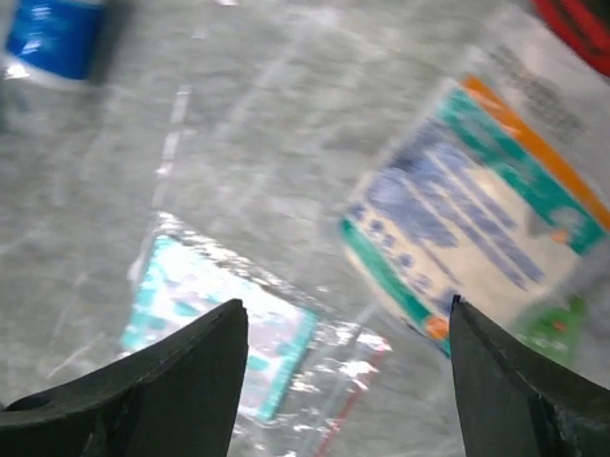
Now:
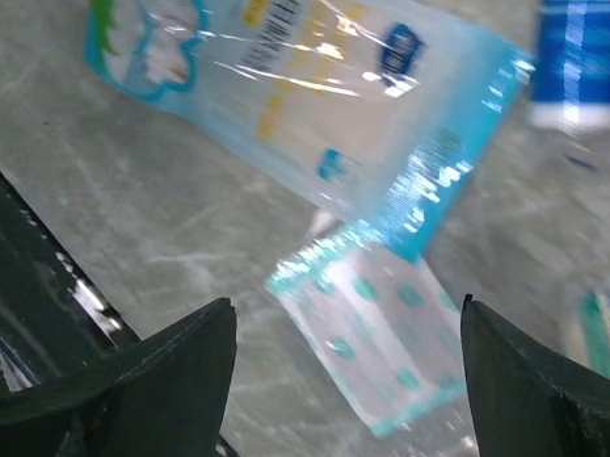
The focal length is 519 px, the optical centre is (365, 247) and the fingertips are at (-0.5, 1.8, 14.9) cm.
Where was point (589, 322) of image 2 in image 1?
[353, 240]
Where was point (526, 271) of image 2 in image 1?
[292, 229]
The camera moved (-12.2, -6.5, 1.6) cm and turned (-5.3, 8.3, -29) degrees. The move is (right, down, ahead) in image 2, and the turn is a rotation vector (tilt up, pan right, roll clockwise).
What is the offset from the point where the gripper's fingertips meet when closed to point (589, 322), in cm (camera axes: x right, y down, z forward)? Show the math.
In image 1: (353, 240)
Lens distortion: small
With the camera's turn undone = (353, 240) rotated by (5.3, -8.3, 29) degrees = (297, 169)
Parallax in x = 297 − 589 = -292 px
Pixels from centre = 297 − 365 = -68 px
Depth = (focal length × move right − pixels from centre × move ahead) / parallax = (519 × (-12.2) − (-68) × 1.6) / (-292) = (-6331.8 − (-108.8)) / (-292) = -6223 / (-292) = 21.3 cm
Right of the camera = (x − centre x) × depth / focal length = (589 − 365) × 21.3 / 519 = 9.2 cm
Down from the camera = (y − centre y) × depth / focal length = (322 − 247) × 21.3 / 519 = 3.1 cm
From the fingertips = (right, down, depth) − fingertips = (9.2, 3.1, 21.3) − (-0.5, 1.8, 14.9) = (9.7, 1.3, 6.4) cm
Would closing now pinch that exact spot? no
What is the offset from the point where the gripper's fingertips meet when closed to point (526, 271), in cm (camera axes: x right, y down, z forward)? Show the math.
In image 1: (292, 229)
Lens distortion: small
With the camera's turn undone = (292, 229) rotated by (5.3, -8.3, 29) degrees = (246, 128)
Parallax in x = 246 − 526 = -280 px
Pixels from centre = 246 − 365 = -119 px
Depth = (focal length × move right − pixels from centre × move ahead) / parallax = (519 × (-12.2) − (-119) × 1.6) / (-280) = (-6331.8 − (-190.4)) / (-280) = -6141.4 / (-280) = 21.9 cm
Right of the camera = (x − centre x) × depth / focal length = (526 − 365) × 21.9 / 519 = 6.8 cm
Down from the camera = (y − centre y) × depth / focal length = (271 − 247) × 21.9 / 519 = 1.0 cm
From the fingertips = (right, down, depth) − fingertips = (6.8, 1.0, 21.9) − (-0.5, 1.8, 14.9) = (7.3, -0.8, 7.0) cm
Would closing now pinch that exact spot? no
